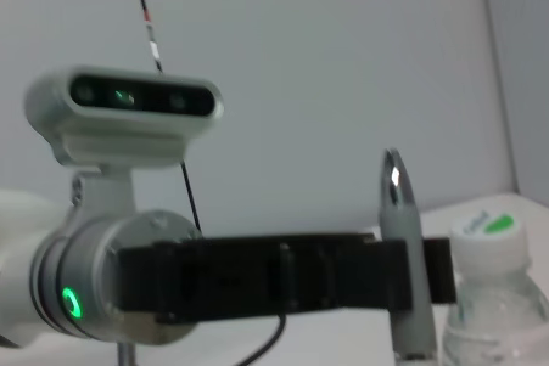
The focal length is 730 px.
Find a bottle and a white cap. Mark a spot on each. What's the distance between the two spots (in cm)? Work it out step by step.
Bottle: at (507, 361), depth: about 31.6 cm
White cap: at (487, 240), depth: about 31.1 cm
Offset in the image plane: about 5.3 cm
Depth offset = 31.6 - 31.1 = 0.5 cm
Straight-line distance = sqrt(offset in the image plane^2 + depth offset^2) = sqrt(5.3^2 + 0.5^2) = 5.3 cm
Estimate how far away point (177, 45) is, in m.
0.758
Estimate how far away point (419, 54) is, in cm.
77.7
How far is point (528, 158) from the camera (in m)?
0.769
